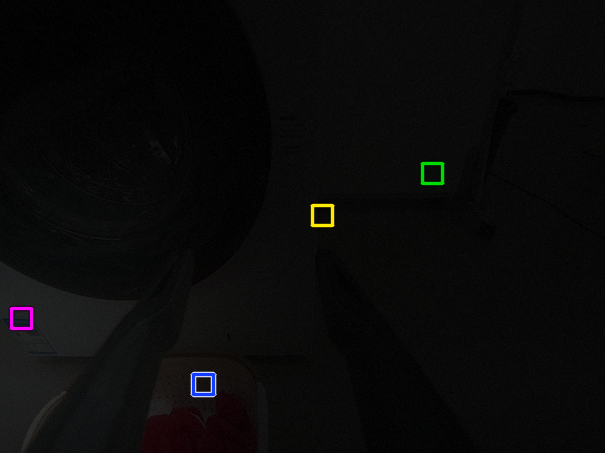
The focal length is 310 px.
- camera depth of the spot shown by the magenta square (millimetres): 509
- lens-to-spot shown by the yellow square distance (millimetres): 1180
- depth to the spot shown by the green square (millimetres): 1076
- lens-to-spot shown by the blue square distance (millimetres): 468
